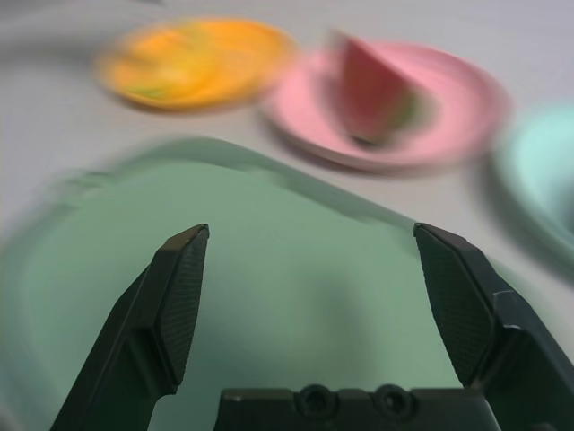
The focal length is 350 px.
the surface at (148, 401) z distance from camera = 8.3 cm
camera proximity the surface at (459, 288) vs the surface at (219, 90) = the surface at (459, 288)
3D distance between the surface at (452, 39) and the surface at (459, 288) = 43.6 cm
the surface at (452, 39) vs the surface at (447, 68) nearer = the surface at (447, 68)
